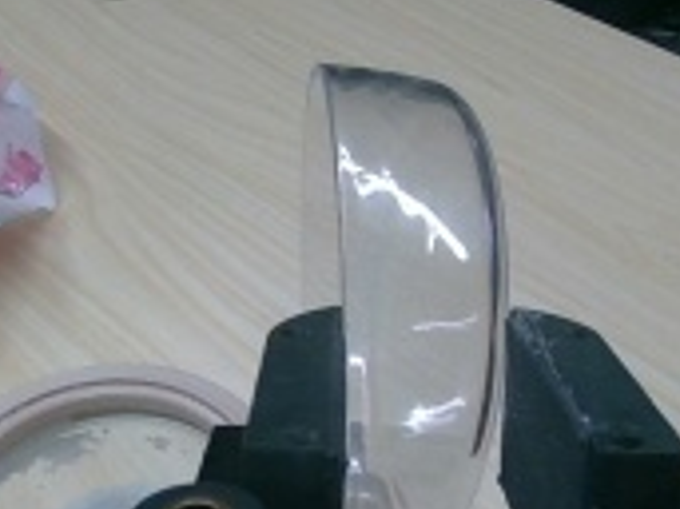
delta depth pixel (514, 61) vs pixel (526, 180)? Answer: roughly 9.2 centimeters
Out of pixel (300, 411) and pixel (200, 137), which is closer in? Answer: pixel (300, 411)
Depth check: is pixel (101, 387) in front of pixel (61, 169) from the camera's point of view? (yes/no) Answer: yes
